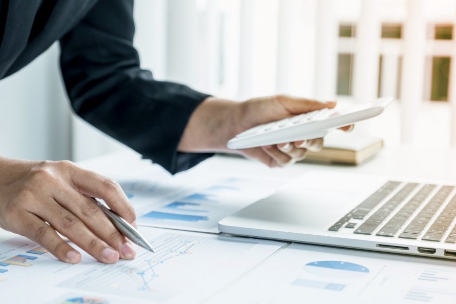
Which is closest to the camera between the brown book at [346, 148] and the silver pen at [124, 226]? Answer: the silver pen
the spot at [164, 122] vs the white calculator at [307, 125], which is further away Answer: the spot at [164, 122]
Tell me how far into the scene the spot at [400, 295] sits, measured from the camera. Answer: 79.6 cm
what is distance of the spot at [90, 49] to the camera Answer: 126.0 cm
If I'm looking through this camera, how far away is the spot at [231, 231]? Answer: 94.2 cm
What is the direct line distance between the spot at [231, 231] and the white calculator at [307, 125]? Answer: 12.8 cm
